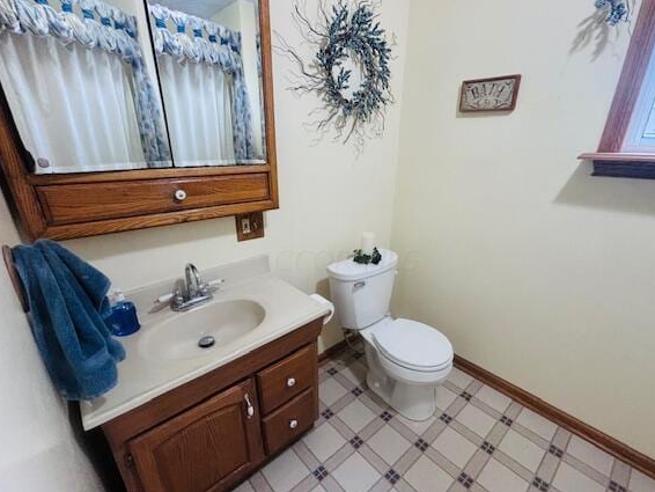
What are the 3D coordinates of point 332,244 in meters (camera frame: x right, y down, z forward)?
(0.03, 0.00, 1.74)

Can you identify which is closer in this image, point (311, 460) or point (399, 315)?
point (311, 460)

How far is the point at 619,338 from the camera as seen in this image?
1244 mm

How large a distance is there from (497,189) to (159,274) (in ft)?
5.00

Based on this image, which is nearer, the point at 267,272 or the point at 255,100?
the point at 255,100

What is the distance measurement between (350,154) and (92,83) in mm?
1048

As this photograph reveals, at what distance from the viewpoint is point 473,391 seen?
171 centimetres

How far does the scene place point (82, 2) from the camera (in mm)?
861

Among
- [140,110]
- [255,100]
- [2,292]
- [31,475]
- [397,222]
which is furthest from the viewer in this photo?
[397,222]

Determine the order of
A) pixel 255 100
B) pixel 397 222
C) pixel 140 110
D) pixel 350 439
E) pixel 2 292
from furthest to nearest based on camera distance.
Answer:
pixel 397 222, pixel 350 439, pixel 255 100, pixel 140 110, pixel 2 292

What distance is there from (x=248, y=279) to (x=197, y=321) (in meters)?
0.29

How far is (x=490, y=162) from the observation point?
4.88 feet

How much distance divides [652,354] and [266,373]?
1526 mm

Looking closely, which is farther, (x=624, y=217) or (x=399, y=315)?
(x=399, y=315)

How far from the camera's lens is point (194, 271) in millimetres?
1201

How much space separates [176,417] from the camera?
3.08ft

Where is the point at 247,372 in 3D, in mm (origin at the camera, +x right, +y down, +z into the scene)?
(-269, 429, 1066)

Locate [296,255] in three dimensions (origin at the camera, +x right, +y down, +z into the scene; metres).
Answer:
(-0.15, 0.05, 1.60)

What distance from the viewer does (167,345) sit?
1.13 meters

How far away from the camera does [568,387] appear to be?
1436mm

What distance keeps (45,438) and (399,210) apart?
1774 millimetres

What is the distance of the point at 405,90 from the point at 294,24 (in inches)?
28.3

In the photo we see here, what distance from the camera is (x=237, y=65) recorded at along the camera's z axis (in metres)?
1.14
